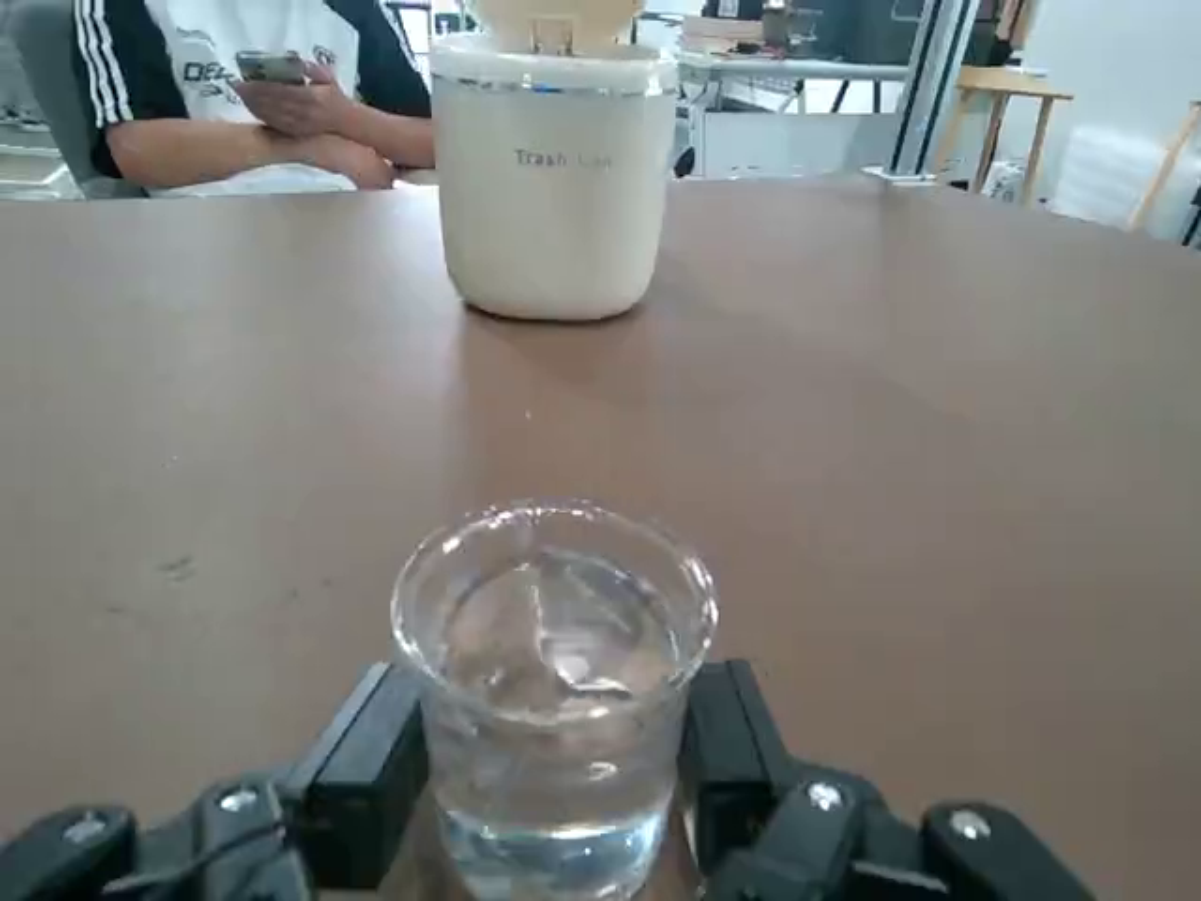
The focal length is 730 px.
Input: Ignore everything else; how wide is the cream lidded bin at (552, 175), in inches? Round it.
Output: Just about 5 inches.
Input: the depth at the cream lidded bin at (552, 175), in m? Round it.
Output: I'd estimate 0.36 metres.
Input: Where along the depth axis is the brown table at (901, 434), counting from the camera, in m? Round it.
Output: I'd say 0.34 metres.
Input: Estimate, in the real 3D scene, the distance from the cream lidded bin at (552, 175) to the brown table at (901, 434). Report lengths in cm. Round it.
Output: About 21 centimetres apart.
